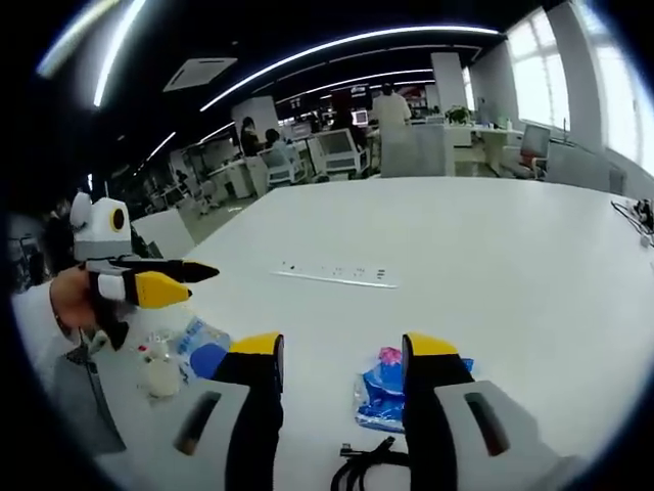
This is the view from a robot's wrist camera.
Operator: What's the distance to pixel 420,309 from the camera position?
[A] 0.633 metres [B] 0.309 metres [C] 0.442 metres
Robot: B
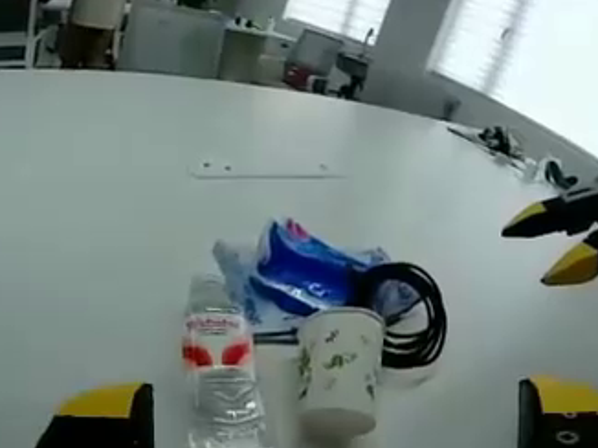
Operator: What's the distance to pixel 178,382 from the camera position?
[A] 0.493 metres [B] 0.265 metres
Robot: B
